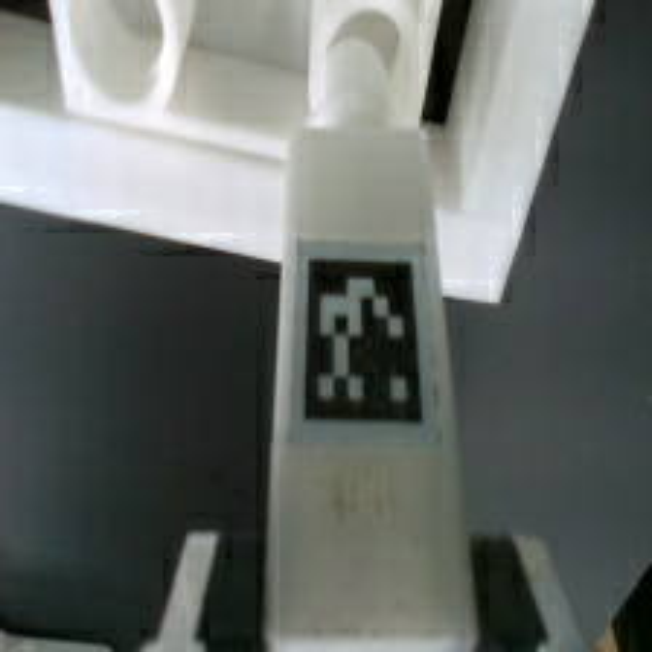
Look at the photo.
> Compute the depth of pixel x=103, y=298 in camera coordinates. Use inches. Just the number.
7.7
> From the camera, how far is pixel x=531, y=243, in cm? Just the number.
18.7
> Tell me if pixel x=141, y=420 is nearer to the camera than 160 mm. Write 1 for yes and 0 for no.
0
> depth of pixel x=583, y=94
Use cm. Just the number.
16.2
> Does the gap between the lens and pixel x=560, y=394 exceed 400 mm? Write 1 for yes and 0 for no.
0
